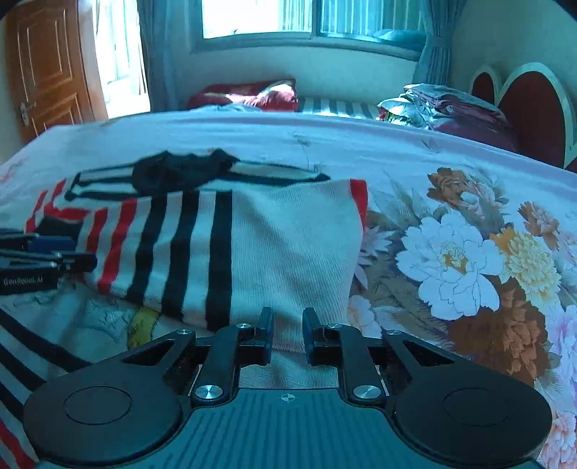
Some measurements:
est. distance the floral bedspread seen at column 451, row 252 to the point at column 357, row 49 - 180 cm
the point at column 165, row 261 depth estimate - 22 cm
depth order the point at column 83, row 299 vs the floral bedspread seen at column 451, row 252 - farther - the floral bedspread seen at column 451, row 252
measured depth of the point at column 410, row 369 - 6 cm
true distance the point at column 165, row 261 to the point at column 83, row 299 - 9 cm
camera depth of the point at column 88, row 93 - 168 cm
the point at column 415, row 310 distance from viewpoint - 20 cm
